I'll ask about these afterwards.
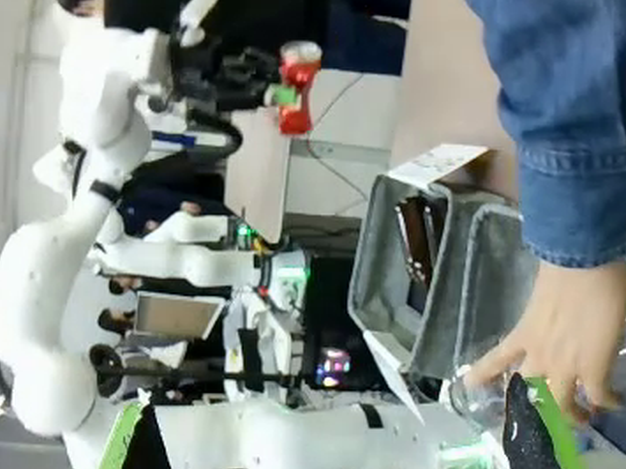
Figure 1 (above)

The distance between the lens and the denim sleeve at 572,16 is 0.29 meters.
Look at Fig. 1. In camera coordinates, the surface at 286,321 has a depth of 2.02 meters.
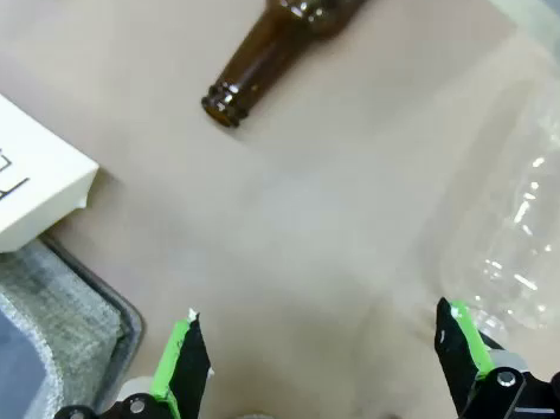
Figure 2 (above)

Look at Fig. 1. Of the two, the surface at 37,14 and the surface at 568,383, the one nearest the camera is the surface at 568,383.
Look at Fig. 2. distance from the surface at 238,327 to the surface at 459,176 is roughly 0.16 meters
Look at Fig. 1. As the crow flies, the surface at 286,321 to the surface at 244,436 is 1.16 meters.
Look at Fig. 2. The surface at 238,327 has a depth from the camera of 0.24 meters.
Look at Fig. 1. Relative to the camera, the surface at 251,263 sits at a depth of 2.01 meters.
